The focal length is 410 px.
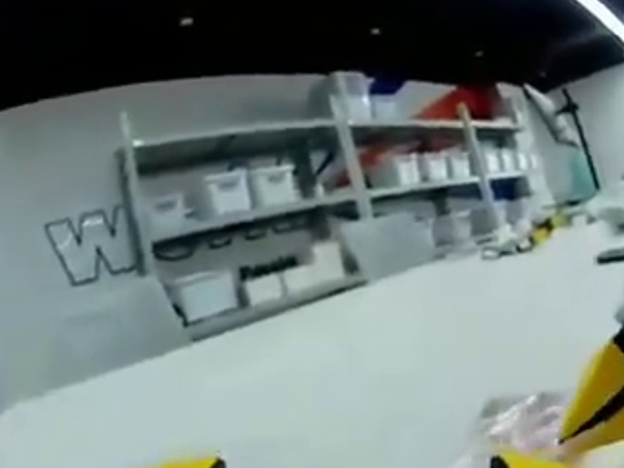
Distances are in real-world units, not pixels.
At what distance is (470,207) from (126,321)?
3.367 meters

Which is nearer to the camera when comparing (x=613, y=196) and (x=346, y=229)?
(x=613, y=196)

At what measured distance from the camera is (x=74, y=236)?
2.524 m

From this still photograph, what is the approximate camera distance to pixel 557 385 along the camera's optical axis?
0.267m

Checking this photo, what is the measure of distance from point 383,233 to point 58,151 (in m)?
2.383

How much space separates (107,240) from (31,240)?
571 mm

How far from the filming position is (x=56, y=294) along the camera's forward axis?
7.813 feet

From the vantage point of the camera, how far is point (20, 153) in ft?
7.771

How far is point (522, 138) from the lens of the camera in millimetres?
4186

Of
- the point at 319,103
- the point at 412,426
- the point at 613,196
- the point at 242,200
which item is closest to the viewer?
the point at 412,426

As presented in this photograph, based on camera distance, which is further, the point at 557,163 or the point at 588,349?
the point at 557,163

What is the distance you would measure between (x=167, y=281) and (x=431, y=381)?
8.674 feet

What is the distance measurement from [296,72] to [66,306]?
9.183ft

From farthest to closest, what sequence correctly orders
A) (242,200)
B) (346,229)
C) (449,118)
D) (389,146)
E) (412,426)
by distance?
(449,118), (389,146), (242,200), (346,229), (412,426)

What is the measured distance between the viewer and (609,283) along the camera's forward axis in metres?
0.501

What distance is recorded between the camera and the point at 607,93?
418.3 cm

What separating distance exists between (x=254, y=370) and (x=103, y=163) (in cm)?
263.6

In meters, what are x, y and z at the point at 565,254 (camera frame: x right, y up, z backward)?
(0.630, -0.037, -0.887)

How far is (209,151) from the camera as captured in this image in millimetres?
2798

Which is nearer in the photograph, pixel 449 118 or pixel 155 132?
pixel 155 132

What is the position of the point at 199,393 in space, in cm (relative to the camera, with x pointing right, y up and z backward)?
(-17.7, -23.8, -57.9)

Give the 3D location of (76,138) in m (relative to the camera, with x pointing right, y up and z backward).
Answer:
(-1.751, 0.744, -2.629)

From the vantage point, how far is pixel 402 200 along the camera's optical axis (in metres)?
3.751
